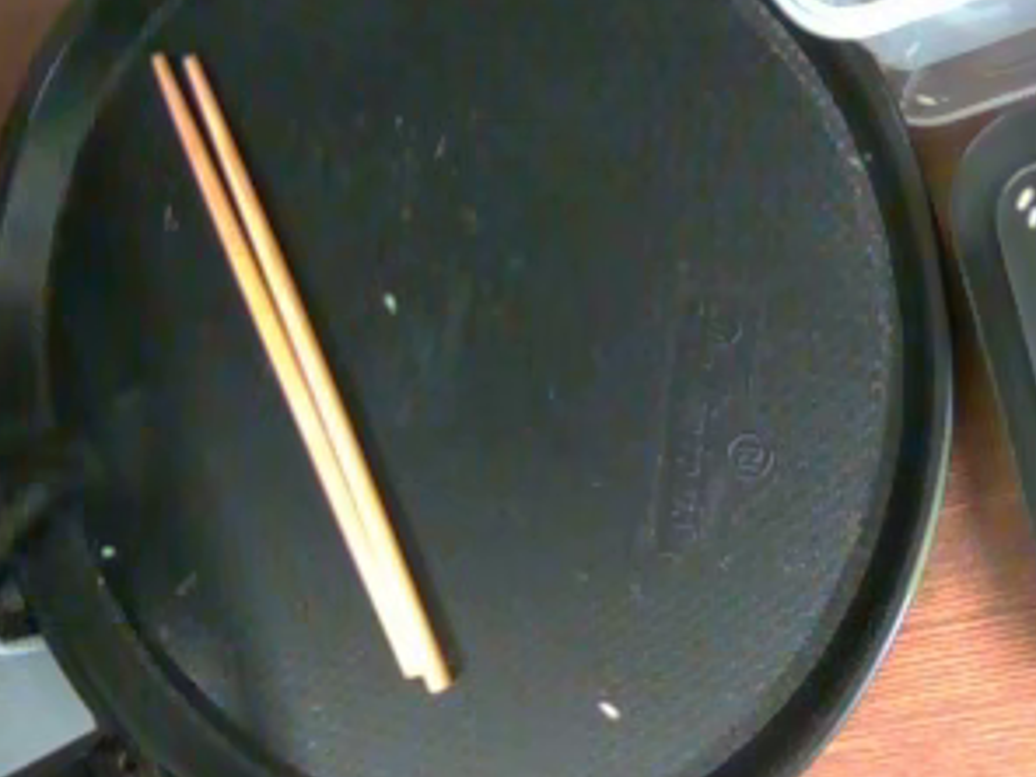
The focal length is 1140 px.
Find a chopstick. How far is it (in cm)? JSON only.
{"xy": [253, 250], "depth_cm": 40.2}
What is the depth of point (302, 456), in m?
0.405
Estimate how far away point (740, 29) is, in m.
0.344
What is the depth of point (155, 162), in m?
0.417
